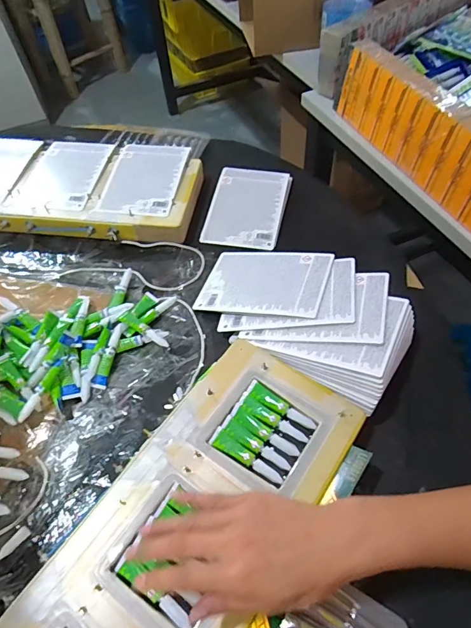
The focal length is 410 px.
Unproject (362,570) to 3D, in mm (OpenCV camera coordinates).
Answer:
(90, 181, 293)

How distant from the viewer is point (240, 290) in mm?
551

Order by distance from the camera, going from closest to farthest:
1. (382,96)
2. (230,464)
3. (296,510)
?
(296,510)
(230,464)
(382,96)

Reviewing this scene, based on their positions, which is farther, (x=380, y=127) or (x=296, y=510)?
(x=380, y=127)

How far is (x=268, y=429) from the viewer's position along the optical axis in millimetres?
429

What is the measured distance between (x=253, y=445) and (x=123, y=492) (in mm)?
132

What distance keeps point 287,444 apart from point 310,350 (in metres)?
0.11

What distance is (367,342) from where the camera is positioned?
447 millimetres

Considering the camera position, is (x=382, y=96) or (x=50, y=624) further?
(x=382, y=96)

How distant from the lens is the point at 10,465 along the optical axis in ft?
1.46

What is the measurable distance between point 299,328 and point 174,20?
230.1 centimetres

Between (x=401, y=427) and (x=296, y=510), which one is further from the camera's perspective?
(x=401, y=427)

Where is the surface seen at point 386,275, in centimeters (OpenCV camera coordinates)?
(18.3, -4.7, 49.9)

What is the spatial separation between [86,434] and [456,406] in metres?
0.44

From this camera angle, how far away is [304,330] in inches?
19.07

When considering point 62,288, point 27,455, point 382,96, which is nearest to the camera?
point 27,455

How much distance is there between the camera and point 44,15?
213.6 centimetres

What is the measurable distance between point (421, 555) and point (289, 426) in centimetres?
16.3

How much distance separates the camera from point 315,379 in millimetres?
450

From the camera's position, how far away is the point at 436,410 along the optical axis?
1.582ft

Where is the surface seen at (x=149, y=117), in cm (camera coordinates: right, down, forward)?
(-48.3, -110.5, 233.4)

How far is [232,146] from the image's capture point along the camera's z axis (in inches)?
30.31

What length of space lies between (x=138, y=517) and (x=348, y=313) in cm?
30.4
